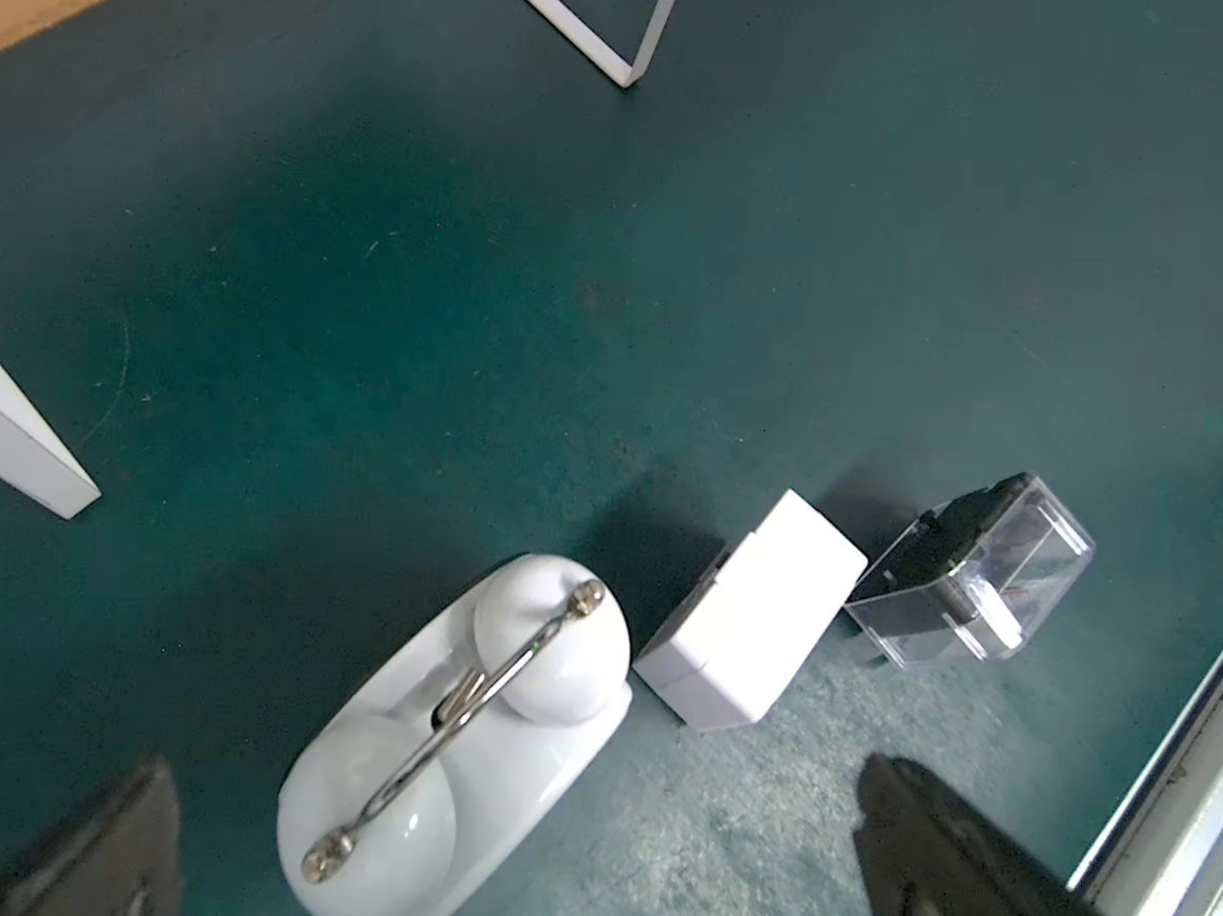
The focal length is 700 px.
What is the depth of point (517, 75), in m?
0.323
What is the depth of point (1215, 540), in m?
0.300
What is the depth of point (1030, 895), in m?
0.067
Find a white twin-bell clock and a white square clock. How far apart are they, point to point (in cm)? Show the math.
White twin-bell clock: pixel (458, 747), depth ~ 14.4 cm
White square clock: pixel (752, 628), depth ~ 19.5 cm
Difference across the image ~ 7.7 cm
Depth difference = 19.5 - 14.4 = 5.1 cm
Straight-line distance = sqrt(difference across the image**2 + depth difference**2) = sqrt(7.7**2 + 5.1**2) = 9.2 cm
